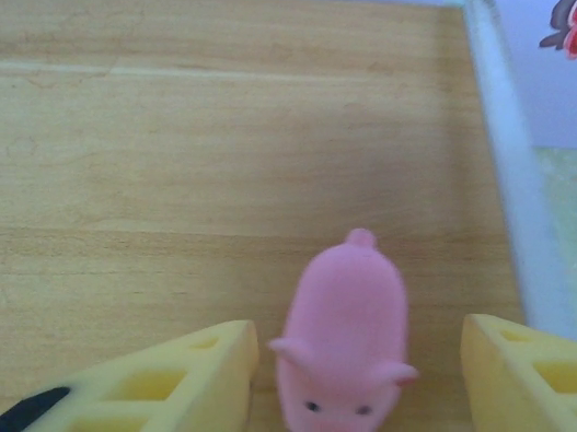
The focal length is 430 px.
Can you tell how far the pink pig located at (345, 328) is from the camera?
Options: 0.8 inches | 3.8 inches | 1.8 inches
3.8 inches
